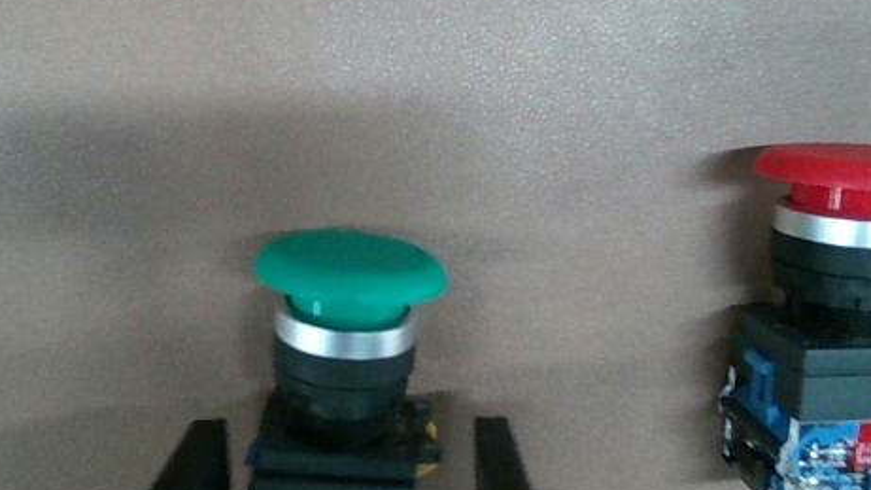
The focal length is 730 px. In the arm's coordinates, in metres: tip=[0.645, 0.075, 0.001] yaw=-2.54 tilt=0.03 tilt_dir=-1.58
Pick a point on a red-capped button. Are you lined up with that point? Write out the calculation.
Red-capped button: at (839, 178)
Going straight down, the gripper lands at: (349, 452)
Gap right in the image ≈ 0.097 m
Gap up in the image ≈ 0.061 m
Image right, in the arm's axes = (cos(yaw), sin(yaw)) = (cos(-2.54), sin(-2.54)) = (-0.824, -0.566)
Image up, in the arm's axes = (-sin(yaw), cos(yaw)) = (0.566, -0.824)
Move = gap right * image right + gap up * image up = 0.097 * (-0.824, -0.566) + 0.061 * (0.566, -0.824) = (-0.045, -0.105) m
Target = tip + move = (0.645, 0.075) + (-0.045, -0.105) = (0.600, -0.030) m
Length of the move = sqrt((-0.045)^2 + (-0.105)^2) = 0.114 m
Lined up (within 0.02 m)? 0.114 >= 0.02, so no
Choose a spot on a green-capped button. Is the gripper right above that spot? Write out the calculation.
Green-capped button: at (344, 279)
Going straight down, the gripper lands at: (349, 452)
Gap right in the image ≈ 0.001 m
Gap up in the image ≈ 0.044 m
Image right, in the arm's axes = (cos(yaw), sin(yaw)) = (cos(-2.54), sin(-2.54)) = (-0.824, -0.566)
Image up, in the arm's axes = (-sin(yaw), cos(yaw)) = (0.566, -0.824)
Move = gap right * image right + gap up * image up = 0.001 * (-0.824, -0.566) + 0.044 * (0.566, -0.824) = (0.024, -0.037) m
Target = tip + move = (0.645, 0.075) + (0.024, -0.037) = (0.669, 0.038) m
Length of the move = sqrt(0.024^2 + (-0.037)^2) = 0.044 m
Lined up (within 0.02 m)? 0.044 >= 0.02, so no
